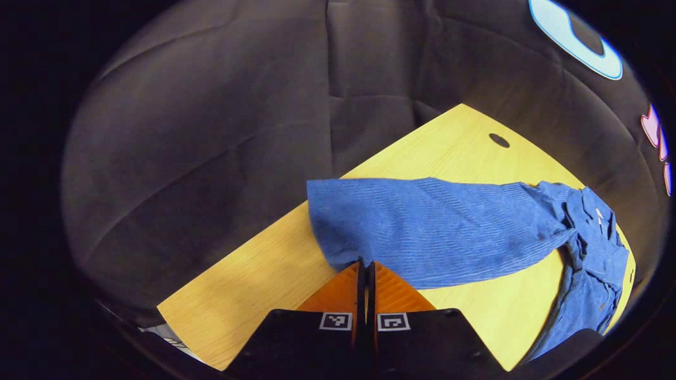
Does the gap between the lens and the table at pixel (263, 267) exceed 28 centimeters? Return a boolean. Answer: False
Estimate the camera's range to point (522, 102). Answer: Approximately 28.8 centimeters.
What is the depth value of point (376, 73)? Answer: Approximately 43.5 centimeters.
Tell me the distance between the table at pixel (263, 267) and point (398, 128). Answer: Approximately 58.7 centimeters.
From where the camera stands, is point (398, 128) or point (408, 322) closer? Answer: Point (408, 322).
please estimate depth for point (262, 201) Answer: Approximately 51.7 centimeters.
